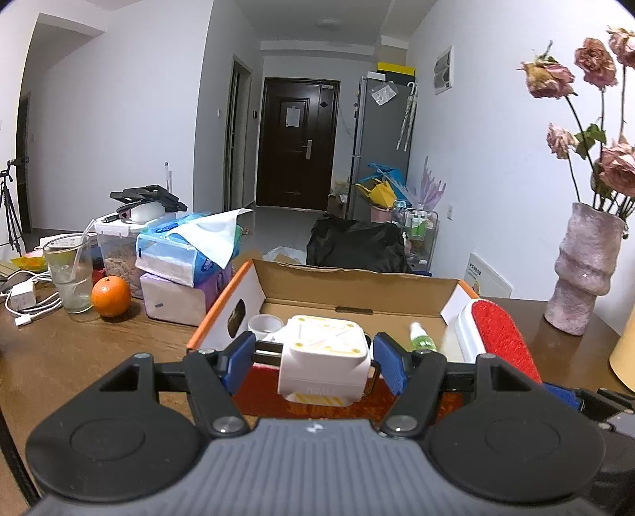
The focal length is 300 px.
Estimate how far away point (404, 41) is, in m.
2.759
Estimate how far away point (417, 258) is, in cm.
201.3
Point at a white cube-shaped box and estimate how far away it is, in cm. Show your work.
Pixel: (324, 359)
Opposite edges: (281, 357), (370, 362)
Size in pixels = √((370 − 281)² + (362 − 357)²) = 89 px
Real size ≈ 4.0 cm
Distance from the camera = focal length × real size ÷ size in pixels = 300 × 4.0 ÷ 89 = 13.5 cm
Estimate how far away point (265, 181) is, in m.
4.593
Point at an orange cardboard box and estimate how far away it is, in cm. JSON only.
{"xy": [222, 306], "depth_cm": 31.0}
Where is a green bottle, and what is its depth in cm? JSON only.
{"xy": [423, 339], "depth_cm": 34.4}
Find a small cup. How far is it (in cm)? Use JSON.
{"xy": [264, 324], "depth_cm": 37.0}
